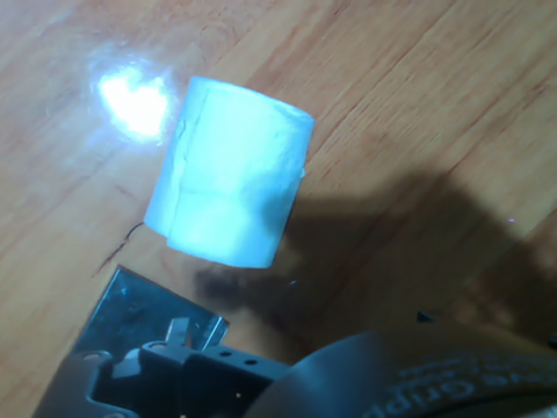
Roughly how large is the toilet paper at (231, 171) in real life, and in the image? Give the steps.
Physical size: about 10.7 cm
Edges: (203, 258), (258, 93)
Size in pixels = sqrt((258 - 203)^2 + (258 - 93)^2) = 174 px
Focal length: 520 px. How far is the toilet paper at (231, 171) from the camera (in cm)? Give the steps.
Distance from the camera = focal length * physical size / size in pixels = 520 * 10.7 / 174 = 32.0 cm
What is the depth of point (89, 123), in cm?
40.9
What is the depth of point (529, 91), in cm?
42.6
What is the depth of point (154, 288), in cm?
42.1
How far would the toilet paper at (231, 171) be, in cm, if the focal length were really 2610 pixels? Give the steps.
Distance from the camera = focal length * physical size / size in pixels = 2610 * 10.7 / 174 = 160.5 cm
